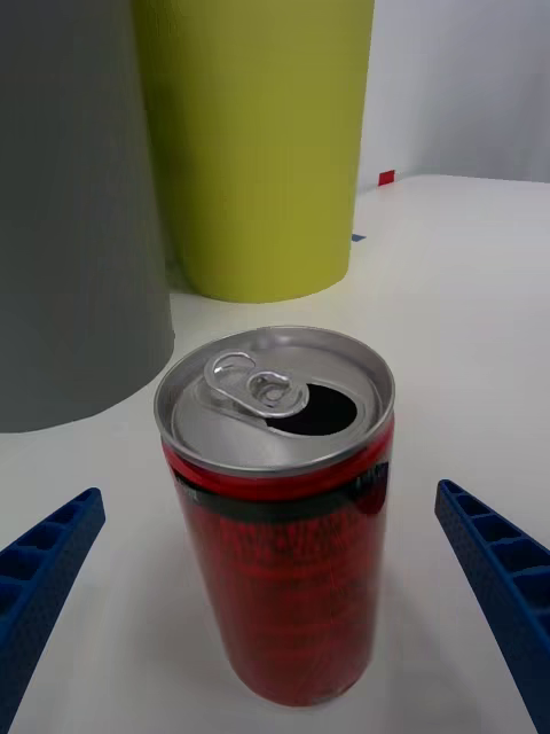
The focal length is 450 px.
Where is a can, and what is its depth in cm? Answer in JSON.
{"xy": [282, 515], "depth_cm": 8.4}
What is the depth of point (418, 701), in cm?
13.0
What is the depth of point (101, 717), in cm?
13.5
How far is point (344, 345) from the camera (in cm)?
11.3
